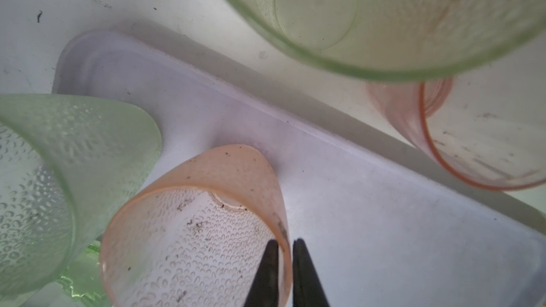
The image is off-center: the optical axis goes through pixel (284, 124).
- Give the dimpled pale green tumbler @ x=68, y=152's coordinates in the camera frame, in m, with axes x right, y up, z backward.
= (-0.081, -0.009, -0.080)
